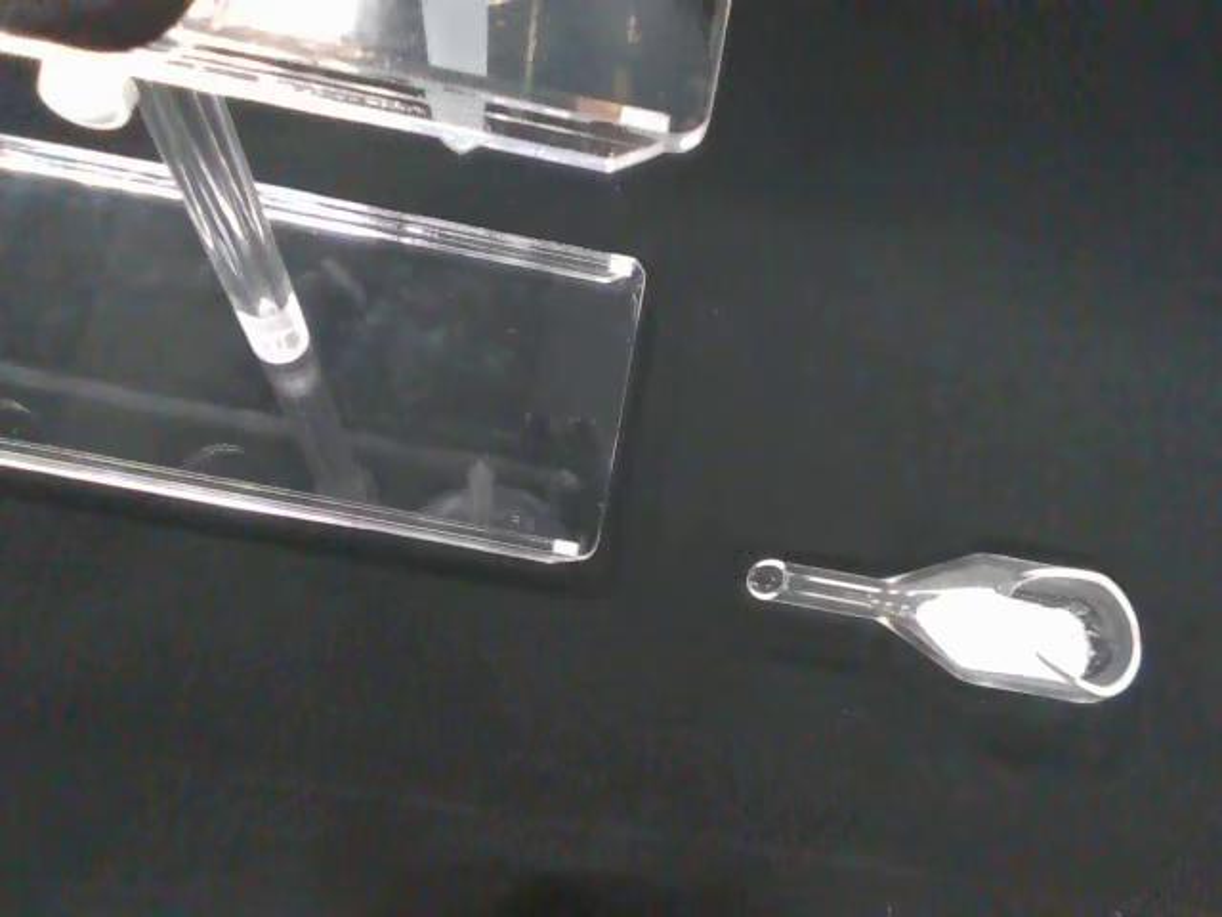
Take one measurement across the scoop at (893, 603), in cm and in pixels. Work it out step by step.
True size ~ 10.7 cm
Edge pixels: (747, 577), (1140, 647)
Size in pixels = sqrt((1140 - 747)**2 + (647 - 577)**2) = 399 px
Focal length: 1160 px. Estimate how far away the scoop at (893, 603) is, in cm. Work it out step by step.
Distance from the camera = focal length * true size / size in pixels = 1160 * 10.7 / 399 = 31.1 cm
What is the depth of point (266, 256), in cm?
28.9
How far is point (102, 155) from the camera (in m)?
0.355
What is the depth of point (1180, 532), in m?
0.348
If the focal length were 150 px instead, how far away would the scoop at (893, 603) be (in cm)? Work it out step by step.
Distance from the camera = focal length * true size / size in pixels = 150 * 10.7 / 399 = 4.0 cm
